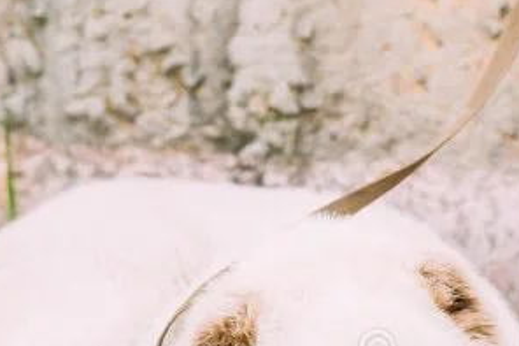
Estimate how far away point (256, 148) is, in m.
5.312
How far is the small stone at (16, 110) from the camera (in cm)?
553.1
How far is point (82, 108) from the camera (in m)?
5.441
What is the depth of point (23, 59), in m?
5.488
